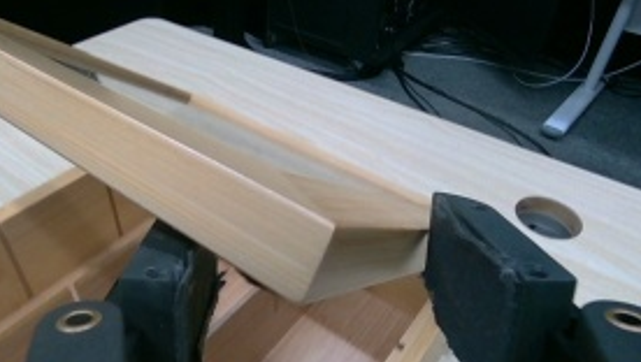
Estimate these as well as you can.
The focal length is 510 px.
Question: Distance to the spot at pixel (486, 110) exceeds distance to the lid at (300, 233) by how much?
Answer: 1677 mm

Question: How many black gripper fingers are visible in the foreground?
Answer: Two fingers

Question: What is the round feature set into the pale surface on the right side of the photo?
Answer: A round hole in the tabletop

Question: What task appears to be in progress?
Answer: The gripper appears to be handling a hollow wooden piece, possibly a lid, above a wooden box with compartments.

Question: Which of the spot at pixel (173, 319) and the spot at pixel (637, 163) is at the front, depth-wise?
Answer: the spot at pixel (173, 319)

